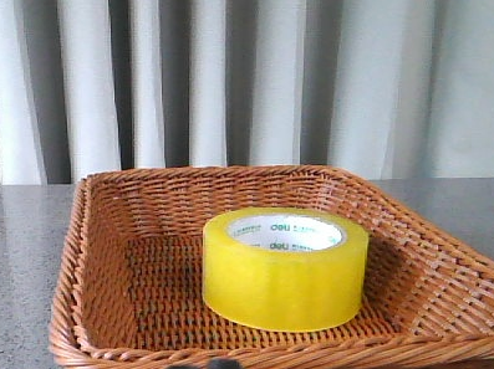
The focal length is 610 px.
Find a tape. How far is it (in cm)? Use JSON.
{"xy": [283, 270], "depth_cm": 36.6}
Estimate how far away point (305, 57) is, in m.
0.732
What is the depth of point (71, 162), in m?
0.779
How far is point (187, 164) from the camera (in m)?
0.792
